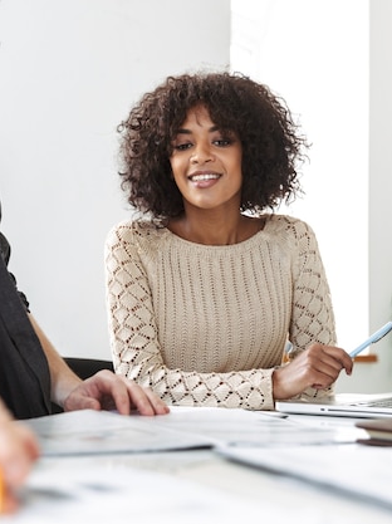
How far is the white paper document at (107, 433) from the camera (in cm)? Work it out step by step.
Edge pixels: (40, 449), (212, 443)
Real span ≈ 19.2 cm
Span in the image = √((212 − 40)² + (449 − 443)²) = 172 px
Focal length ≈ 920 px
Distance from the camera = focal length × real span / span in the image = 920 × 19.2 / 172 = 102.7 cm
